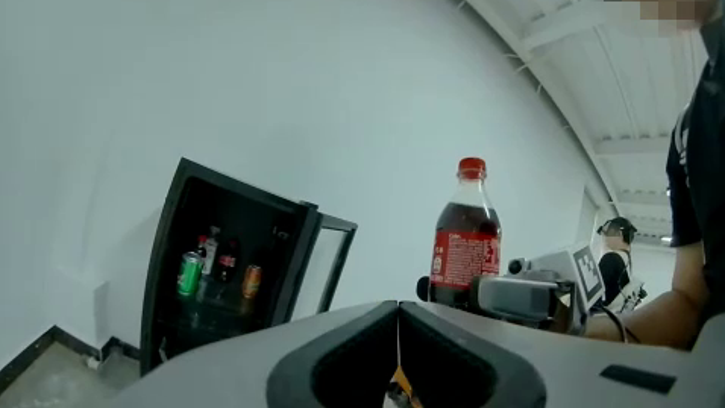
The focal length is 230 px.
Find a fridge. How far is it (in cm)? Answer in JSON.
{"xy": [214, 278], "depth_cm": 67.6}
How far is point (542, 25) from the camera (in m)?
1.272
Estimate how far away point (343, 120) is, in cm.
102.9
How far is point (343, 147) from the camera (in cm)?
103.8
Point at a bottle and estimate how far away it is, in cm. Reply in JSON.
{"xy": [466, 240], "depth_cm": 17.7}
